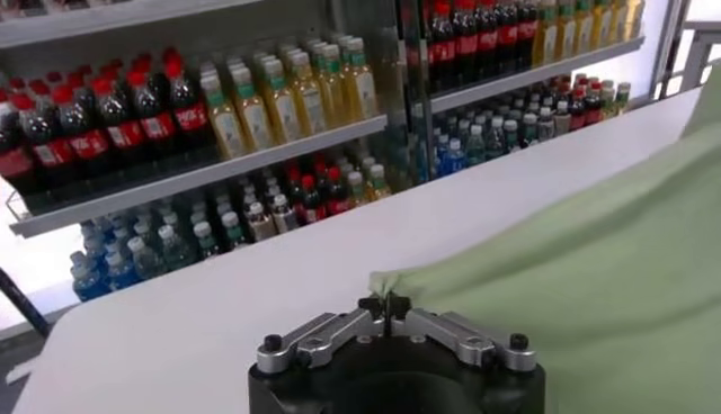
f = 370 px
- viewer distance to the point at (443, 142): 119 cm
- distance between the point at (33, 82) and the point at (43, 25): 23 cm
- the point at (77, 124) ↔ the point at (29, 254) distance: 87 cm
